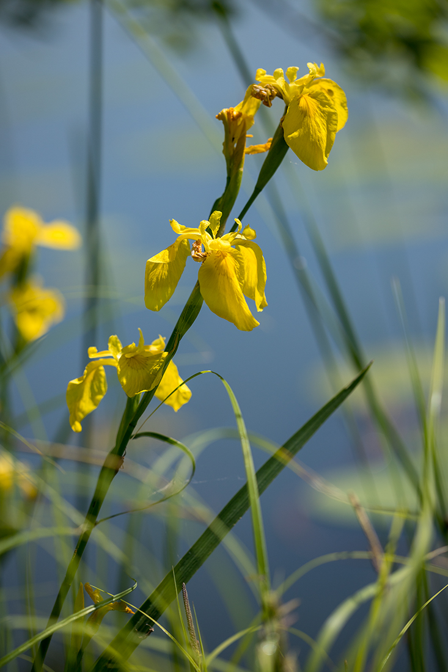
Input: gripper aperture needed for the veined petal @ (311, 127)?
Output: 35 millimetres.
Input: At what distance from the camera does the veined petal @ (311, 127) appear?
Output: 335 millimetres.
